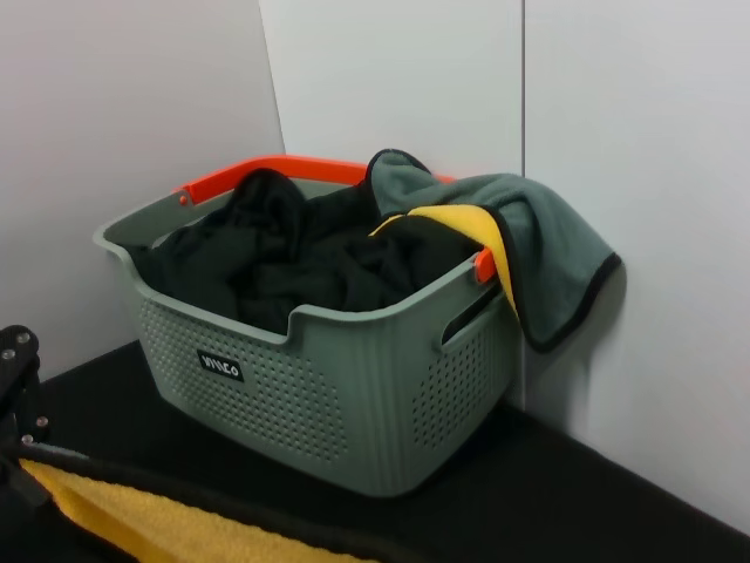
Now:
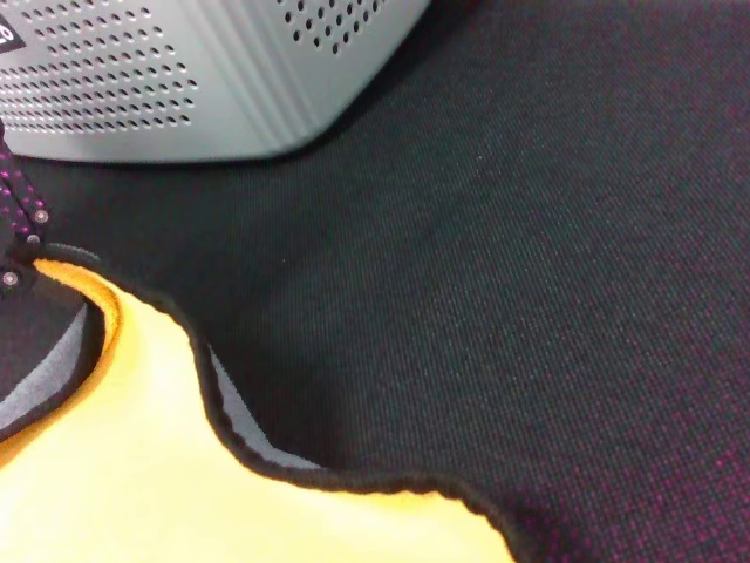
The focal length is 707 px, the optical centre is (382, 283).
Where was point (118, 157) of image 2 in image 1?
[263, 451]
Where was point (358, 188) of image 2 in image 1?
[429, 549]
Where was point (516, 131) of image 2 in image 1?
[535, 547]
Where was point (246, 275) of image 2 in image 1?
out of view
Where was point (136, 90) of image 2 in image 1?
[302, 430]
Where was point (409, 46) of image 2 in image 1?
[473, 438]
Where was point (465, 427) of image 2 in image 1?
out of view
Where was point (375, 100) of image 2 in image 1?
[446, 476]
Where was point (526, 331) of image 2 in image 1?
out of view
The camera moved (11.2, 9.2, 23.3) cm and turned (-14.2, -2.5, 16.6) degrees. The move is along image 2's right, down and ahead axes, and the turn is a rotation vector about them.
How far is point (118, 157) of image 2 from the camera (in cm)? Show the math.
Same point in image 1: (263, 451)
Lens distortion: small
Corrected for the turn = (263, 451) rotated by (14.2, 2.5, -16.6) degrees = (324, 296)
Shift in x = 324 - 118 = 206 px
Pixels from centre = 324 - 382 = -58 px
Depth = (focal length * move right - pixels from centre * move ahead) / shift = (707 * 11.2 - (-58) * 23.3) / 206 = (7918.4 - (-1351.4)) / 206 = 9269.8 / 206 = 45.0 cm
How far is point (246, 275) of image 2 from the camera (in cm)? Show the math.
Same point in image 1: out of view, so can't triangulate
Depth by eye: about 34.2 cm
